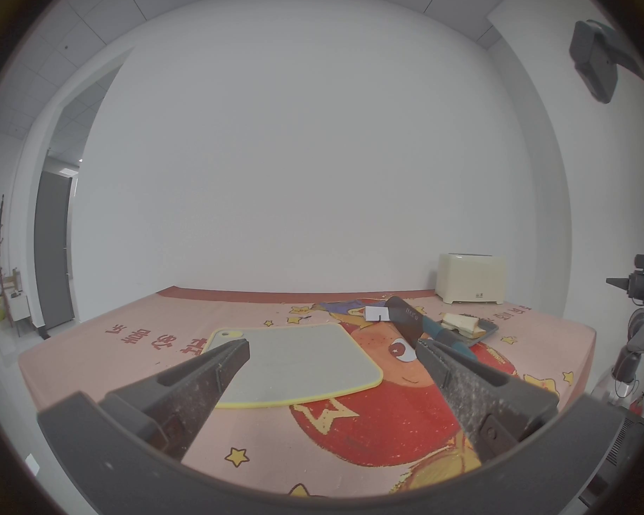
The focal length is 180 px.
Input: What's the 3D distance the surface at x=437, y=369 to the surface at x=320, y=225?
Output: 0.573m
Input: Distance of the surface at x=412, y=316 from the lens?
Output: 0.306m
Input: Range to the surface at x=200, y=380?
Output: 0.056m
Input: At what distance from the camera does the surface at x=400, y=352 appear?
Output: 0.278m
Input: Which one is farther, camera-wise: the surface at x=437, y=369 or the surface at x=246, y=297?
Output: the surface at x=246, y=297
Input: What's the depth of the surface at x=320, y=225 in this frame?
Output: 0.618m
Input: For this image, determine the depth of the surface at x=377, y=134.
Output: 0.611m
